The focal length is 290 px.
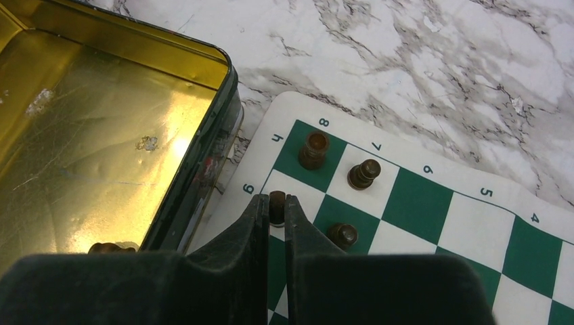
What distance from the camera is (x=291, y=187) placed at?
0.18 metres

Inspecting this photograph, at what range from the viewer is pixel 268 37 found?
0.21m

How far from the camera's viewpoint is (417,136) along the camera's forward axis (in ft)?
0.65

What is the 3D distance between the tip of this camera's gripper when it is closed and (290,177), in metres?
0.04

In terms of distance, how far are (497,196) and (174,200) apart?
188mm

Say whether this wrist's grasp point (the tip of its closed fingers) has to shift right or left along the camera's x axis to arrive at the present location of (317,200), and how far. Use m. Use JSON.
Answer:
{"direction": "right", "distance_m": 0.023}

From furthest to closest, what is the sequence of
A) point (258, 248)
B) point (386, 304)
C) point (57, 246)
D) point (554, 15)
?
1. point (554, 15)
2. point (57, 246)
3. point (258, 248)
4. point (386, 304)

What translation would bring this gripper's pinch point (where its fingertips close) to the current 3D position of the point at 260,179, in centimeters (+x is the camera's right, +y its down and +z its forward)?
(-1.2, -0.9, 3.5)

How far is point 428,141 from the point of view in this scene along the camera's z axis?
7.76 inches

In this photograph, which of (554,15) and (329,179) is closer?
(329,179)

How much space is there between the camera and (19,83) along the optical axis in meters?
0.19

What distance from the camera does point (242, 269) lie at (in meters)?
0.07

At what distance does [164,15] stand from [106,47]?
49 millimetres

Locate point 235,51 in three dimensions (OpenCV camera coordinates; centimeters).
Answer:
(-3.8, -8.1, 21.0)

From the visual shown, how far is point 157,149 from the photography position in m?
0.19

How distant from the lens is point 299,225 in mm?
100

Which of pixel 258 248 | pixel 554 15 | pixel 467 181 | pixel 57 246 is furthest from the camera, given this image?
pixel 554 15

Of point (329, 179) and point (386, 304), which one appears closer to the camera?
point (386, 304)

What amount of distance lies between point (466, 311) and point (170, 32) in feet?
0.54

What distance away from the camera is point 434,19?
0.741ft

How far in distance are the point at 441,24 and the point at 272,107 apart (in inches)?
5.88

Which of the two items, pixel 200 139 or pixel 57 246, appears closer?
pixel 200 139

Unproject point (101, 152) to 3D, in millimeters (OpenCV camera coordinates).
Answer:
(-117, -8, 183)

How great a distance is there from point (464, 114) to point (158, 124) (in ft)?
0.68

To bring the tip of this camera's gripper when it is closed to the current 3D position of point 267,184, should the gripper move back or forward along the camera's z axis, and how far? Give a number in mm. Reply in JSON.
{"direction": "forward", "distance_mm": 34}

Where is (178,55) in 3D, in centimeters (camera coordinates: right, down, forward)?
(-6.3, -6.3, 16.8)

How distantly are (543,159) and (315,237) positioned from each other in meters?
0.20
